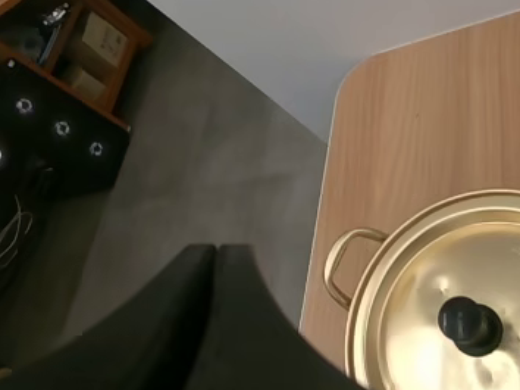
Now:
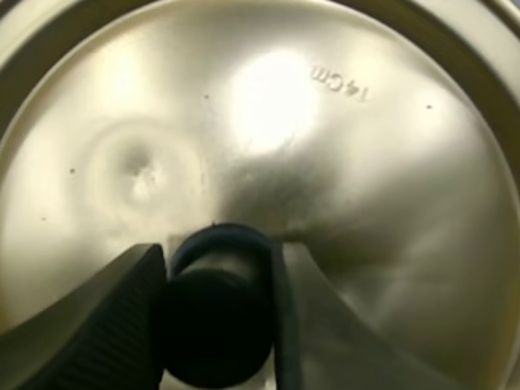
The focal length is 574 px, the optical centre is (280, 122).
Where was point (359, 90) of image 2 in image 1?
out of view
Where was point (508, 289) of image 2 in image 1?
out of view
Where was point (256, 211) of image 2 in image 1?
out of view
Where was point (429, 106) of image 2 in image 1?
out of view
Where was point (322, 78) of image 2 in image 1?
out of view
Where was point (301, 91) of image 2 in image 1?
out of view
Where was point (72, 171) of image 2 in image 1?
out of view
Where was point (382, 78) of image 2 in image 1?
out of view
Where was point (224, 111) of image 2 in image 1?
out of view
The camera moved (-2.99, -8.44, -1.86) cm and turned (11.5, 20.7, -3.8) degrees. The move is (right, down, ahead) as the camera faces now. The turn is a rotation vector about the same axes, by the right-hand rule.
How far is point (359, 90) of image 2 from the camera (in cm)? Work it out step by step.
Match in image 1: out of view, so can't triangulate
Depth by eye ≈ 14.8 cm
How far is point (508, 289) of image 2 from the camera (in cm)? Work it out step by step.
Match in image 1: out of view, so can't triangulate
Depth by eye ≈ 14.3 cm
